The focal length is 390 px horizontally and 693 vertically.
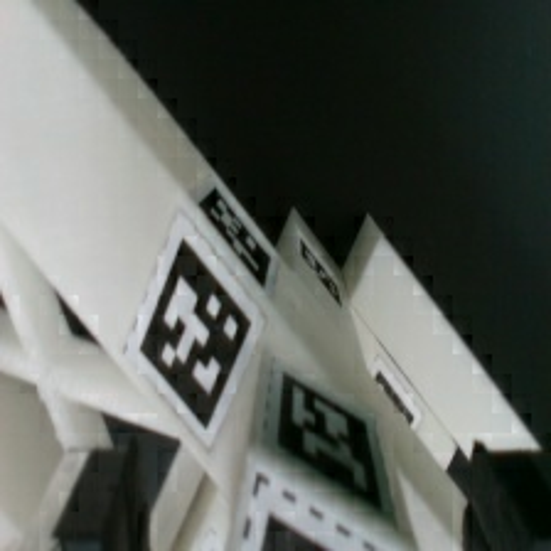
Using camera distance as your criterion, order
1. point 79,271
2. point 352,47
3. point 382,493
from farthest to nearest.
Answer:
point 352,47
point 79,271
point 382,493

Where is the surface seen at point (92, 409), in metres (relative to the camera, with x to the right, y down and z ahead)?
(-0.054, 0.023, 0.113)

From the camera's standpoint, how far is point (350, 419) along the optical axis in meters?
0.09

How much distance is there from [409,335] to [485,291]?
5.6 centimetres

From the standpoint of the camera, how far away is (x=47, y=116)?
0.09 metres

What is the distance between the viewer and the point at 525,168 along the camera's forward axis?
0.18 m

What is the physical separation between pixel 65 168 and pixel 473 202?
0.17m

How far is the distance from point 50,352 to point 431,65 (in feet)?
0.55

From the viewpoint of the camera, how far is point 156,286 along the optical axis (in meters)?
0.09

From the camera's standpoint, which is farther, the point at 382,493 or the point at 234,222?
the point at 234,222

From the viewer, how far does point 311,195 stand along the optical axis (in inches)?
7.52

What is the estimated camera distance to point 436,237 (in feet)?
0.63

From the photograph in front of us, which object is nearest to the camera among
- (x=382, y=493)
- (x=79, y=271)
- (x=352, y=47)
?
(x=382, y=493)

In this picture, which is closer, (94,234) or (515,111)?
(94,234)

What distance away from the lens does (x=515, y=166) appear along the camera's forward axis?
0.608 ft

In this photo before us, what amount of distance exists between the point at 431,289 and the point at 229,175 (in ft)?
0.35

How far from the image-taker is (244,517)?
6.6cm

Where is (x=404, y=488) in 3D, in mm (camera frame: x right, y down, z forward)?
(32, 31, 100)

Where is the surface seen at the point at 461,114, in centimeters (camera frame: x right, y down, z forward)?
(8.5, -4.1, 18.3)

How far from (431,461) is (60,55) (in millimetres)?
119

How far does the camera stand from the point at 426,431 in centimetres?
17.3
